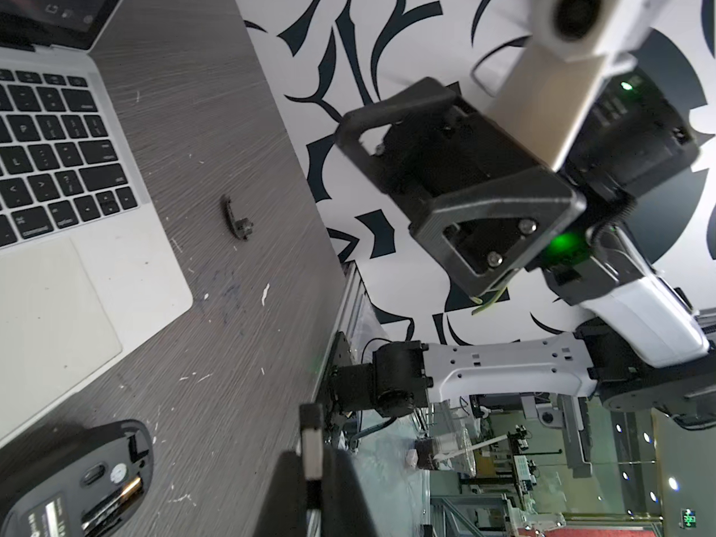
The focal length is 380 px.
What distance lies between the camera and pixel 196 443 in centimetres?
31.6

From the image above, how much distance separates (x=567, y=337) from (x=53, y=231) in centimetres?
54.0

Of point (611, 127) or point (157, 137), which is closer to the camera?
point (611, 127)

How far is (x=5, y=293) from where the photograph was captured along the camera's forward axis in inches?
7.52

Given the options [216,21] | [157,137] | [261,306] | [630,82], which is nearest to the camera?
[630,82]

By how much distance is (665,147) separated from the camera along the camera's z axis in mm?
243

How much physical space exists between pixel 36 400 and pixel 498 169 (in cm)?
27.9

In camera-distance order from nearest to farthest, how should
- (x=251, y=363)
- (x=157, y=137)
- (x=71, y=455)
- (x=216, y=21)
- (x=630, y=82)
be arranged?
(x=71, y=455) → (x=630, y=82) → (x=157, y=137) → (x=251, y=363) → (x=216, y=21)

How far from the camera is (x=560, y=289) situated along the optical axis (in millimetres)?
323

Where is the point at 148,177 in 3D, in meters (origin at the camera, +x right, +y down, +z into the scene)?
(-0.192, -0.079, 0.324)

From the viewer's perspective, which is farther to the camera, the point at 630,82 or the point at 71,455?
the point at 630,82

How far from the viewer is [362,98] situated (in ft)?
2.27

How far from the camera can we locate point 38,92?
23.0 centimetres

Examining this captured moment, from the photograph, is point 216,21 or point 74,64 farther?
point 216,21

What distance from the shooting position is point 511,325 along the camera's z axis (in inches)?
34.07

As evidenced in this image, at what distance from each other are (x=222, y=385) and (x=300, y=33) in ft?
1.90

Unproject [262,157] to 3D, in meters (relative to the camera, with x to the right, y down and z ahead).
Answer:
(-0.144, -0.155, 0.547)

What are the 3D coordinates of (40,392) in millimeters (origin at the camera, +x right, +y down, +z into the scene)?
(-184, 67, 199)

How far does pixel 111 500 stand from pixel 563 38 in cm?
32.2

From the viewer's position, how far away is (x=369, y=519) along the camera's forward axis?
0.241ft

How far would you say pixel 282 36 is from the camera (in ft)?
2.17

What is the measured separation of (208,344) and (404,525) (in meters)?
0.61

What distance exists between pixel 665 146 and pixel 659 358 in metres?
0.28
